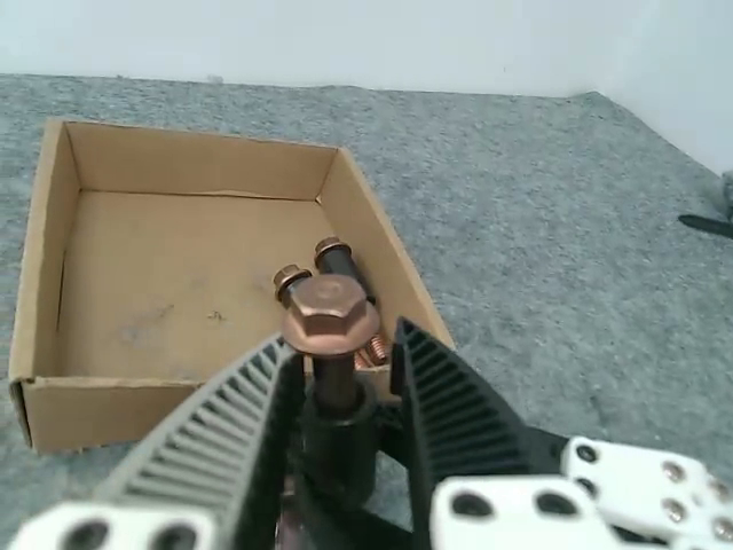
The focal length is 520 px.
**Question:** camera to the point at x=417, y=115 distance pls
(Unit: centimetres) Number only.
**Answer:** 41.2

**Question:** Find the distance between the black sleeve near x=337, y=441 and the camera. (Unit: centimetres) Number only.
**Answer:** 12.3

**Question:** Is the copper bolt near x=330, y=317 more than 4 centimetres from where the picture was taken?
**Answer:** Yes.

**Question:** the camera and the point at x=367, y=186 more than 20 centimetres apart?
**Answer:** Yes.

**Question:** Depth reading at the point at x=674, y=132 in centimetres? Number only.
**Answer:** 53.8

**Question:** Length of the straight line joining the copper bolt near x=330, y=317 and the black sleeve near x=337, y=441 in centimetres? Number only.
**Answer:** 3.4

